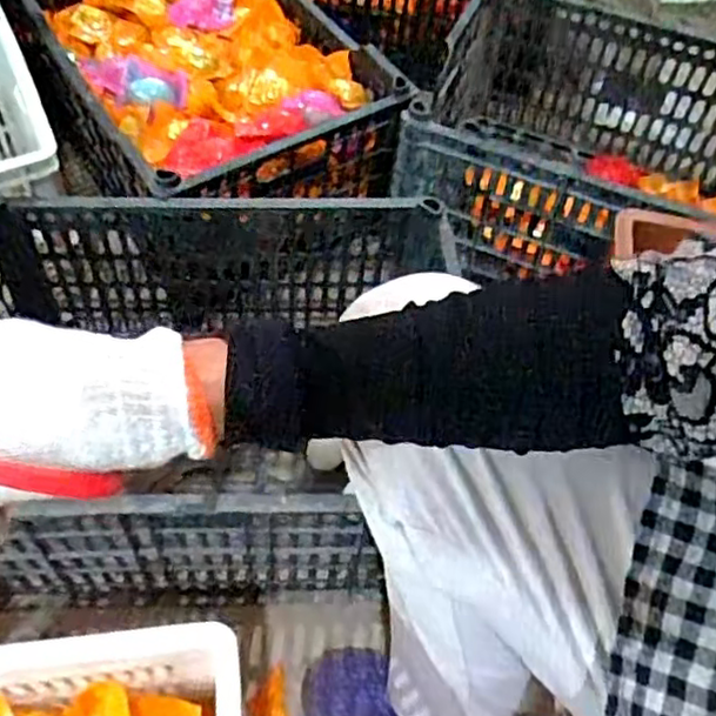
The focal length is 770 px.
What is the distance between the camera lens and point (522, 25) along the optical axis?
0.954 meters

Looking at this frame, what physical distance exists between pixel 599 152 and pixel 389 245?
43.3 centimetres

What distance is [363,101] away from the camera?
33.51 inches

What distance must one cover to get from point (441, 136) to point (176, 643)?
1.802 ft

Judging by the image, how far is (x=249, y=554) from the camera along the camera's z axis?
26.24 inches

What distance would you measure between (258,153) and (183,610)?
443mm

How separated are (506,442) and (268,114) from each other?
0.586 metres

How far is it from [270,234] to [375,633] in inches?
15.19

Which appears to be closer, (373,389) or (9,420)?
(9,420)

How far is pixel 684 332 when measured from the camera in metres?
0.313

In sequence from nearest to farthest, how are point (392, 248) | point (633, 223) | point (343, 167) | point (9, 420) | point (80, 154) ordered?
point (9, 420) < point (633, 223) < point (392, 248) < point (343, 167) < point (80, 154)

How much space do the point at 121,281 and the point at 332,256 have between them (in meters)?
0.224

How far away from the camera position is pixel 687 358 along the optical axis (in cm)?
31.2

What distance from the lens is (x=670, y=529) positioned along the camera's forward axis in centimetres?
40.3

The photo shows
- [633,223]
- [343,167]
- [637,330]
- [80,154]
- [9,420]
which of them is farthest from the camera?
[80,154]

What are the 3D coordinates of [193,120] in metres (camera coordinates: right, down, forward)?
(-0.181, -0.262, 0.811)

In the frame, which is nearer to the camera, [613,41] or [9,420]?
[9,420]

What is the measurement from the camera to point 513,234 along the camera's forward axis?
0.870m

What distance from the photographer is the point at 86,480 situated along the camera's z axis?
29.1 centimetres

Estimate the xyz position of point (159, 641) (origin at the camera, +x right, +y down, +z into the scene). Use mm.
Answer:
(-120, 165, 481)

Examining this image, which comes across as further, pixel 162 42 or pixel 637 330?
pixel 162 42

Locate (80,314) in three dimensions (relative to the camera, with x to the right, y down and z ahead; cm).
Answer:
(-30.9, -5.1, 84.3)

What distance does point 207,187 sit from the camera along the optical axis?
2.419 feet
